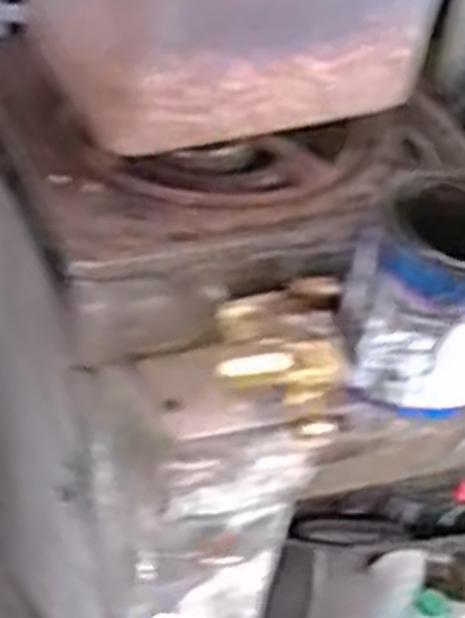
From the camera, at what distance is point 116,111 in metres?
0.692

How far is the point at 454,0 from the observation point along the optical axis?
96.4 cm

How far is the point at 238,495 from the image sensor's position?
74.1 centimetres

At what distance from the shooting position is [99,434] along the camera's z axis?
2.727ft

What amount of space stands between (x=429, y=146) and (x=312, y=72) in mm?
144

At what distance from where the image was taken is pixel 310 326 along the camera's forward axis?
0.690 m

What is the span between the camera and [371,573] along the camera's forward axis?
4.039 feet

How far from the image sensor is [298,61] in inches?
28.02

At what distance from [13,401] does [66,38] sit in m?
0.775

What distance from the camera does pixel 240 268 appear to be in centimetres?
73.1

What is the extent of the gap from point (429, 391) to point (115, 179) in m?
0.245

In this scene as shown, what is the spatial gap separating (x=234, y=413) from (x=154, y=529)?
0.452 feet

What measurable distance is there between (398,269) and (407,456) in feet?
0.523

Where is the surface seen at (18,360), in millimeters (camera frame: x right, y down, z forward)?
(-269, 65, 1378)

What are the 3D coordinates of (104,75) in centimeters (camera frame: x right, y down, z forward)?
(-7.9, -14.1, 69.3)

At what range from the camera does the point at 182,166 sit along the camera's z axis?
0.776m

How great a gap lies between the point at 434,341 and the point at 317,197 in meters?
0.126

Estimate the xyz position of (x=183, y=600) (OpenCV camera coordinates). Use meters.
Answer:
(-0.038, 0.227, 0.850)
